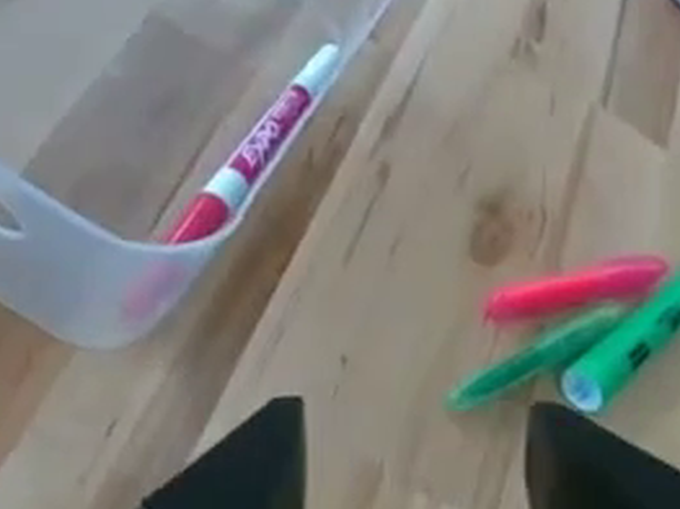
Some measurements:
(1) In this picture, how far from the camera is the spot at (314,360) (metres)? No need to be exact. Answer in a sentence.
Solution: The z-distance from the camera to the spot at (314,360) is 0.27 metres.
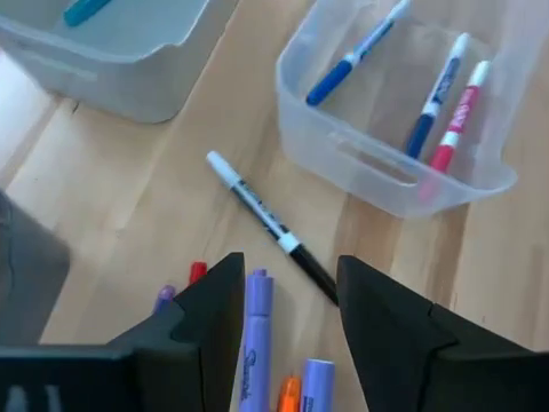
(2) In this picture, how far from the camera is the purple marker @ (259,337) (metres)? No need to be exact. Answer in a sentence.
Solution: The z-distance from the camera to the purple marker @ (259,337) is 0.22 metres.
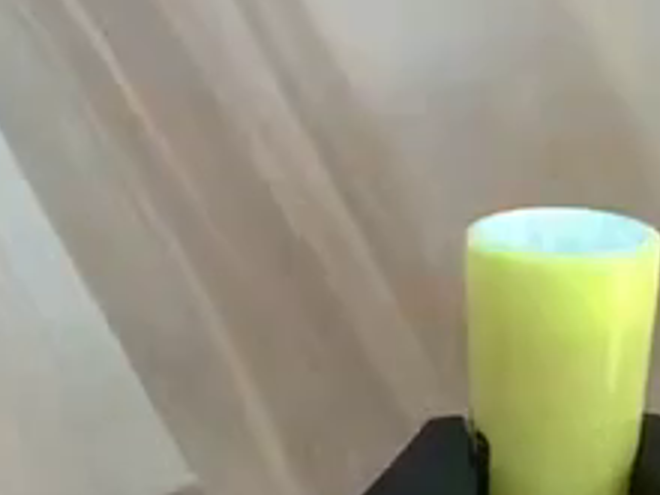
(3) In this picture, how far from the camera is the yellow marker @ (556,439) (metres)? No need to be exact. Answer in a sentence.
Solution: The z-distance from the camera to the yellow marker @ (556,439) is 0.09 metres.
